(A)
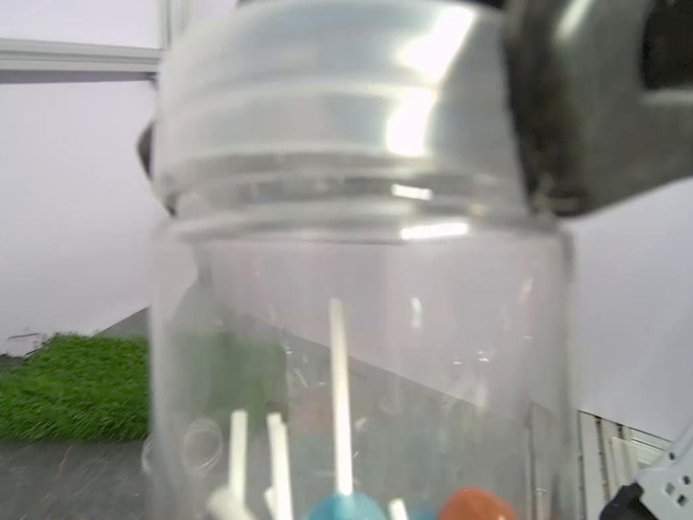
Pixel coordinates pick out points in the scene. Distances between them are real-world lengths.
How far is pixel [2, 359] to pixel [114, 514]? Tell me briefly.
They're about 300 mm apart.
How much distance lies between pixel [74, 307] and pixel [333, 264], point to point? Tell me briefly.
About 774 mm.
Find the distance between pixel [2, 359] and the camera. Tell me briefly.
Pixel [2, 359] sits about 606 mm away.
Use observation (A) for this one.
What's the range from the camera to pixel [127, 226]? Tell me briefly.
It's 774 mm away.
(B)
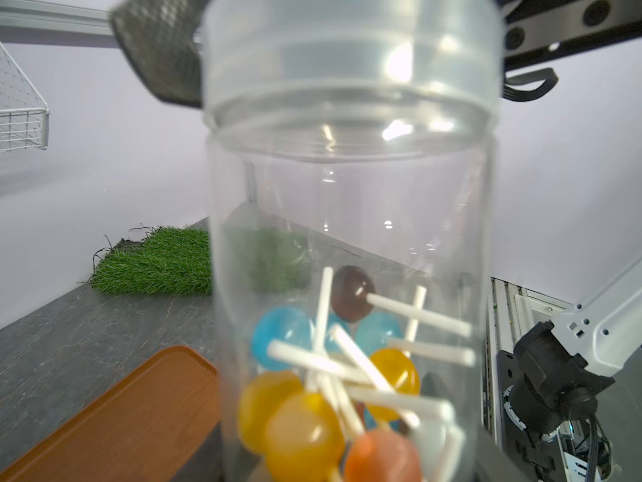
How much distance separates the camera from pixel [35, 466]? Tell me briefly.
Its depth is about 312 mm.
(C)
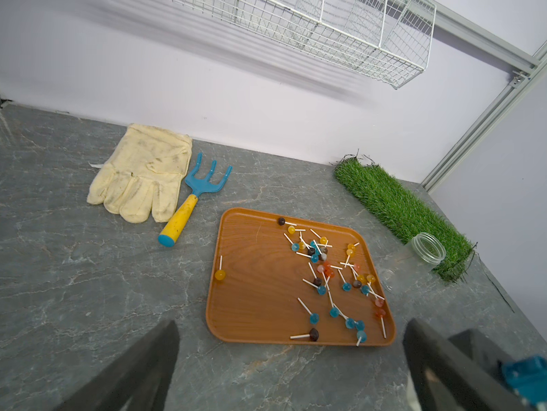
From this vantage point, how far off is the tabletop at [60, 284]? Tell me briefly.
The tabletop at [60, 284] sits about 295 mm away.
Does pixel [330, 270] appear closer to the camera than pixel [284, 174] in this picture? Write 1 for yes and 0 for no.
1
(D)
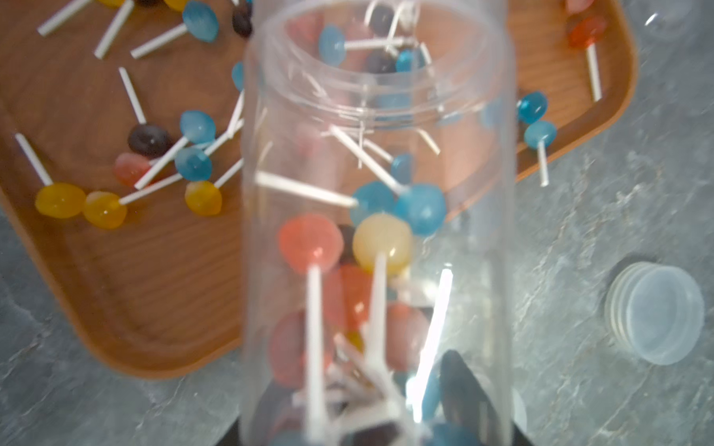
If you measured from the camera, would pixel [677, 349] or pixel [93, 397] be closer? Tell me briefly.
pixel [93, 397]
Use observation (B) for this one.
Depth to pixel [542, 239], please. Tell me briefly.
564 mm.
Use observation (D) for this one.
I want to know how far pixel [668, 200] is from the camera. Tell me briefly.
Close to 162 mm.
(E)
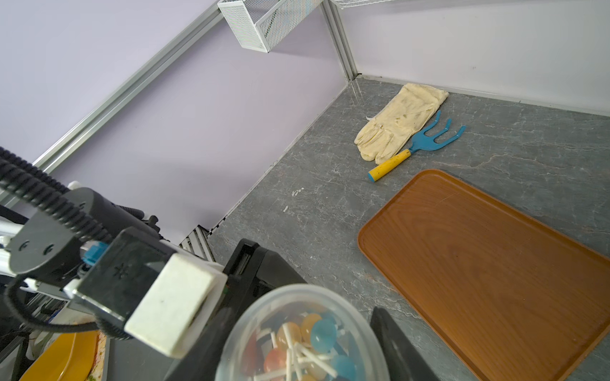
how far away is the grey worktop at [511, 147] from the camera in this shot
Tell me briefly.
460 mm from the camera.
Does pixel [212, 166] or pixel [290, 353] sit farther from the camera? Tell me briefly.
Pixel [212, 166] is further.
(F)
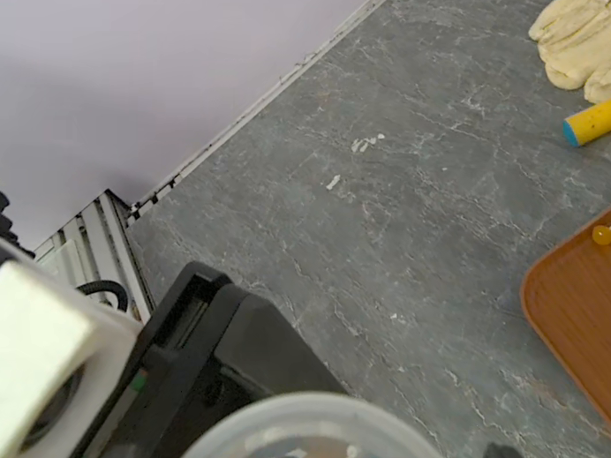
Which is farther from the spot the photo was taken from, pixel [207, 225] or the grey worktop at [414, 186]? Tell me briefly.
Pixel [207, 225], I'd say.
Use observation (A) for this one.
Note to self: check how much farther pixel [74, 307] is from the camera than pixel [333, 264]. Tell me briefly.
644 mm farther.
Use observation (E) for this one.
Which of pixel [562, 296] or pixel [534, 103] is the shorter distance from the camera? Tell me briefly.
I'd say pixel [562, 296].
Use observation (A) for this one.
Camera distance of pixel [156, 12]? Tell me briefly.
About 733 mm.
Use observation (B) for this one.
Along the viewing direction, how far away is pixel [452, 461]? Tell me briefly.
Approximately 64 mm.
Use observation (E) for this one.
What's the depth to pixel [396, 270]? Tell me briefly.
That's 432 mm.
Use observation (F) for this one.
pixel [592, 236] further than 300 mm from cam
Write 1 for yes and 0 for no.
1
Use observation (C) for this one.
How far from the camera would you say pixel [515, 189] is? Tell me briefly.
587 mm.
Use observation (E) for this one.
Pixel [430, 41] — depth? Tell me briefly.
It's 575 mm away.
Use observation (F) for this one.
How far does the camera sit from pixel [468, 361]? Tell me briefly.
Around 485 mm.
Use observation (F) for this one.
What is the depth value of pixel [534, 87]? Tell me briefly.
About 574 mm from the camera.
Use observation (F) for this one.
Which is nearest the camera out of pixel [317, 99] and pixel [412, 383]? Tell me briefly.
Pixel [412, 383] is in front.
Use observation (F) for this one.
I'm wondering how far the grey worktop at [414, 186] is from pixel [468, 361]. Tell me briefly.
Straight line: 167 mm.
